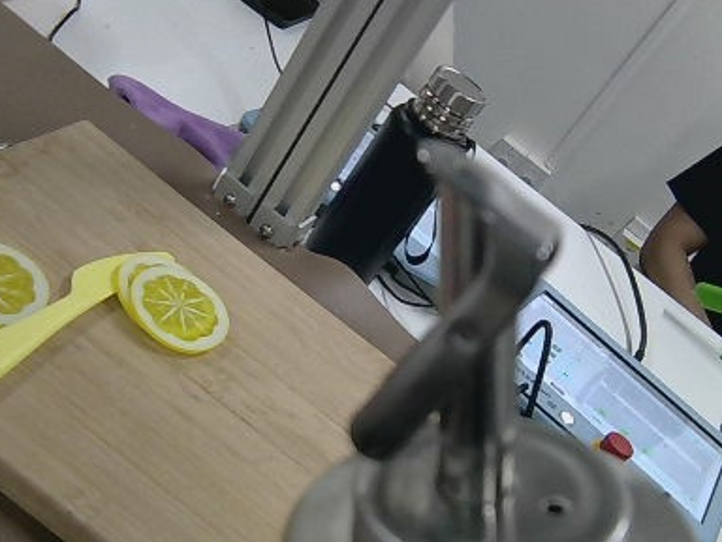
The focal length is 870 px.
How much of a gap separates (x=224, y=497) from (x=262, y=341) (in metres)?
0.117

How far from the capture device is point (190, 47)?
101.8 cm

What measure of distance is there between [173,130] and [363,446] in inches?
26.06

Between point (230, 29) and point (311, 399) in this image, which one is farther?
point (230, 29)

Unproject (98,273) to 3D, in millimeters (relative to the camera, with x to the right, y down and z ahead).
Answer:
(-139, 2, 469)

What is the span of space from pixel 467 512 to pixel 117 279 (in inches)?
13.33

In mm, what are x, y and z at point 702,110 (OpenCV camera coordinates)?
(893, -420, 2265)

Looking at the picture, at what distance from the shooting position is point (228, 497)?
0.411 m

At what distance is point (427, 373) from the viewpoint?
150 millimetres

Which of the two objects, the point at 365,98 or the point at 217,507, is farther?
the point at 365,98

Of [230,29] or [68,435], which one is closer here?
[68,435]

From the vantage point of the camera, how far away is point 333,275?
61.2 centimetres

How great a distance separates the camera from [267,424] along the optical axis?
46.1 centimetres

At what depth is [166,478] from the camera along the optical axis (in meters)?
0.401

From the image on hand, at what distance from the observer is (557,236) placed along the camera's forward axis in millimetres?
144

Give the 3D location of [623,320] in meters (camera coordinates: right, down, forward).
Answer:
(0.332, 0.063, 1.086)

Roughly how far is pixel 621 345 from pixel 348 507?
0.910 m

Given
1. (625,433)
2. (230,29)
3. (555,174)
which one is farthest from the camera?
(555,174)

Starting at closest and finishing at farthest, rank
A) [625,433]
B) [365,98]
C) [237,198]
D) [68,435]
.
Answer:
[68,435] → [365,98] → [237,198] → [625,433]

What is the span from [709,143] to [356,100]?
78.08 inches

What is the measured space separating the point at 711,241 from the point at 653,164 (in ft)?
2.956

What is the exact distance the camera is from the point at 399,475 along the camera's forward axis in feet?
0.584

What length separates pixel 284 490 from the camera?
43.2cm
